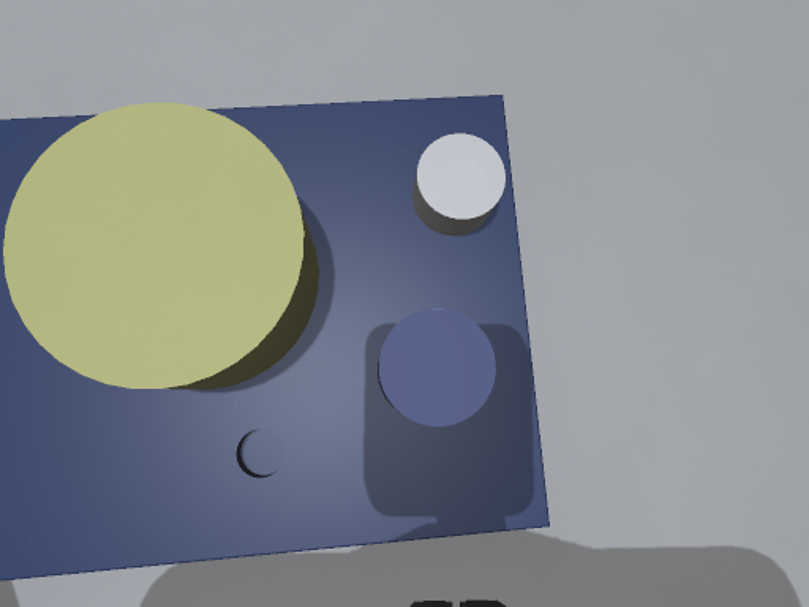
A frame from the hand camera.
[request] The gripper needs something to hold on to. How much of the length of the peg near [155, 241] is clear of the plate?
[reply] 0.035 meters
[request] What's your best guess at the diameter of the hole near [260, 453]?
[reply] 0.011 meters
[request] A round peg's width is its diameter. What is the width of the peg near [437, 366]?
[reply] 0.023 meters
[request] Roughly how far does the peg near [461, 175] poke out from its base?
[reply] 0.015 meters
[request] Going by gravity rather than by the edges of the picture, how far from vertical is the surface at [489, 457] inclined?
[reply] 90 deg
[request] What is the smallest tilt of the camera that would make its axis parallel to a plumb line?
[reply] 9 deg
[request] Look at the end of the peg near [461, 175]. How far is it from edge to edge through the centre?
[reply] 0.020 meters
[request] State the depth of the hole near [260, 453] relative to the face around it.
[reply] 0.005 meters
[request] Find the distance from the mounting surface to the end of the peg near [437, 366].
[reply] 0.023 meters
